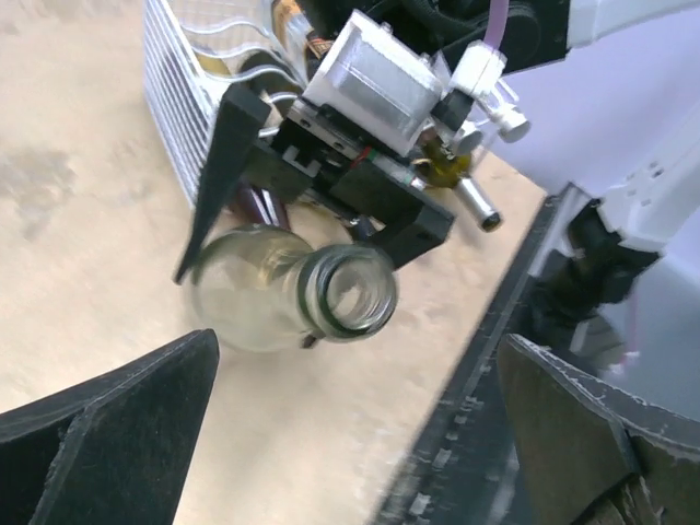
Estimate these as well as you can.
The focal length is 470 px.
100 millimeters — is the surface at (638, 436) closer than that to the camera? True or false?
True
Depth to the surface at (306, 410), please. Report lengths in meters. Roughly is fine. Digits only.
0.40
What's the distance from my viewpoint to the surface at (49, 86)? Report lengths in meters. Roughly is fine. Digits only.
0.53
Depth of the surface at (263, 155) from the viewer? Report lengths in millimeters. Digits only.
261
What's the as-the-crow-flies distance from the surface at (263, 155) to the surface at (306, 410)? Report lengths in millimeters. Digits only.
227
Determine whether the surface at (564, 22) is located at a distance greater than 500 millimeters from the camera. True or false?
False
